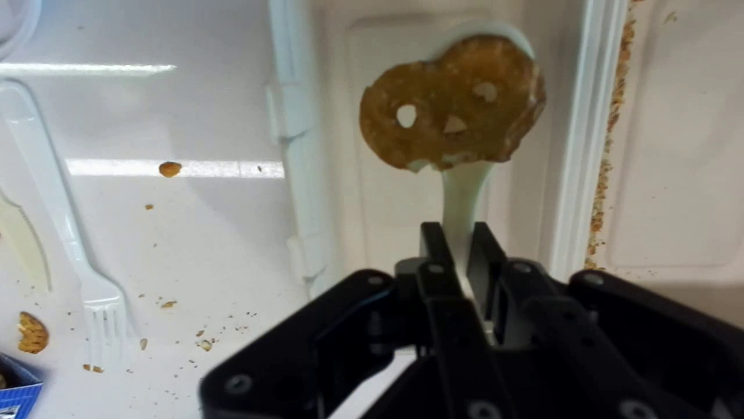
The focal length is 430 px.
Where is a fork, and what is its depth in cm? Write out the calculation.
Location: (104, 303)
Opposite edges: (19, 83), (117, 362)
Size in the image = sqrt((117 - 19)^2 + (362 - 83)^2) = 296 px
Actual size ≈ 19.4 cm
Distance from the camera = focal length * actual size / size in the image = 430 * 19.4 / 296 = 28.2 cm
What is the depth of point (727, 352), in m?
0.091
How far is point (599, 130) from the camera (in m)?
0.218
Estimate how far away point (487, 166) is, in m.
0.152
